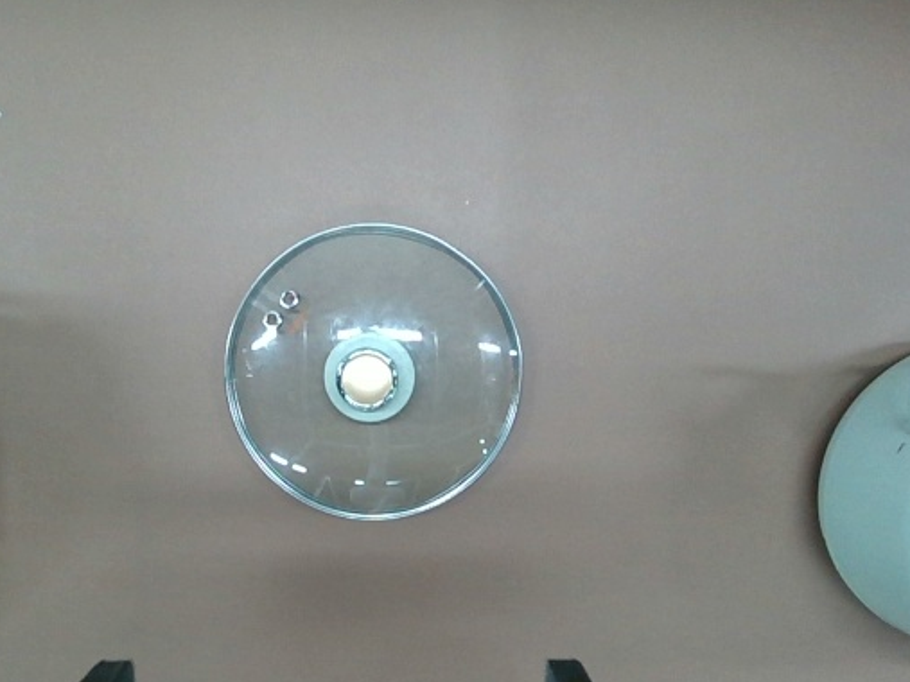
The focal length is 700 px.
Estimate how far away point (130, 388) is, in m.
0.573
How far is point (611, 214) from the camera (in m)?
0.550
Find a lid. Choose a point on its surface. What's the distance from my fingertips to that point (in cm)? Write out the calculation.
Where the fingertips would meet: pixel (342, 676), depth ≈ 16.4 cm
Lid: pixel (374, 350), depth ≈ 52.0 cm
Ahead = object depth - fingertip depth = 52.0 - 16.4 = 35.6 cm
Right of the fingertips ≈ 0.1 cm
Down from the fingertips ≈ -10.9 cm
Total distance = √(ahead² + right² + down²) = √(35.6² + 0.1² + (-10.9)²) = 37.2 cm
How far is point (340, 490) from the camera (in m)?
0.578
